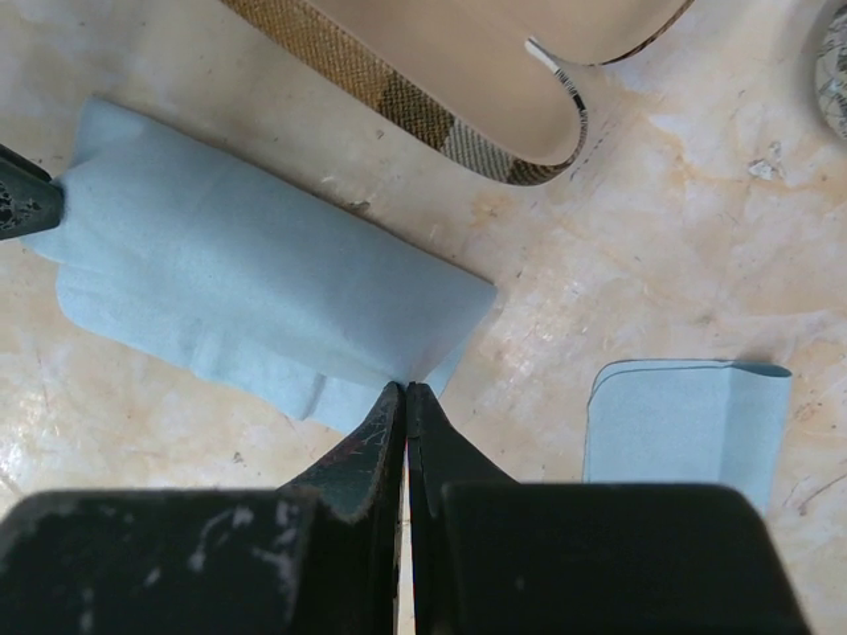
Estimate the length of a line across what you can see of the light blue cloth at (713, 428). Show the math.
Physical span ≈ 6.3 cm
Edge pixels: (590, 406), (780, 441)
Span in pixels = √((780 − 590)² + (441 − 406)²) = 193 px
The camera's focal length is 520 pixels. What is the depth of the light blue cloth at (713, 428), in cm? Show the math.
Distance from the camera = focal length × physical span ÷ span in pixels = 520 × 6.3 ÷ 193 = 17.0 cm
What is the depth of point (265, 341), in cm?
15.8
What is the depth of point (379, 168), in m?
0.163
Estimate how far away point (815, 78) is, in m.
0.143
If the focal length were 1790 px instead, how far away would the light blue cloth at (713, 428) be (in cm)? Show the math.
Distance from the camera = focal length × physical span ÷ span in pixels = 1790 × 6.3 ÷ 193 = 58.4 cm
